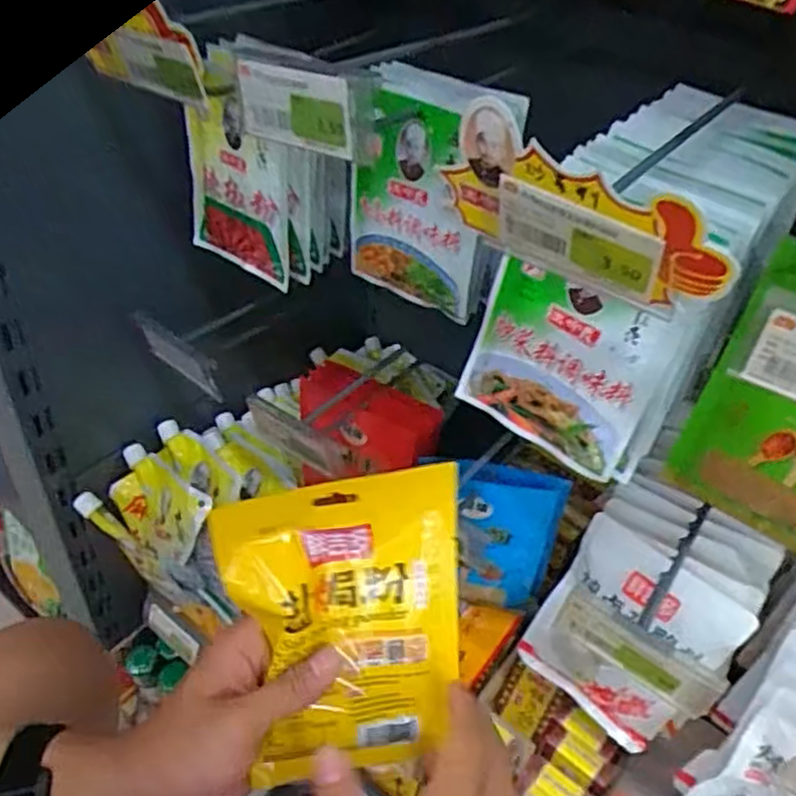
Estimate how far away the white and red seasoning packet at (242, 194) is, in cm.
57.5
